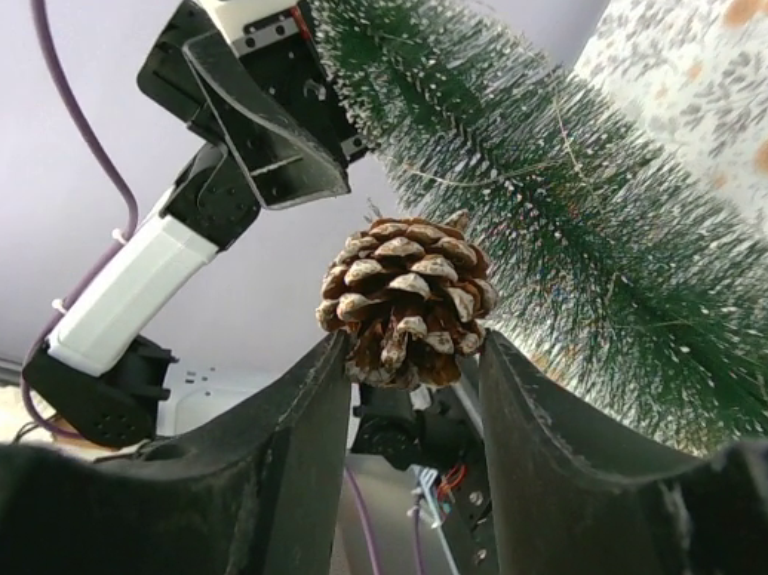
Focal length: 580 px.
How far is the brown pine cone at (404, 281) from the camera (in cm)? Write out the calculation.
Physical span ≈ 4.0 cm
Edges: (400, 220), (413, 387)
Apparent span = sqrt((413 - 400)^2 + (387 - 220)^2) = 168 px
Distance from the camera = focal length * physical span / apparent span = 580 * 4.0 / 168 = 13.8 cm
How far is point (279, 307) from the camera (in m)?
0.898
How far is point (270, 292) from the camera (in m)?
0.884
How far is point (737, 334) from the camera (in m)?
0.245
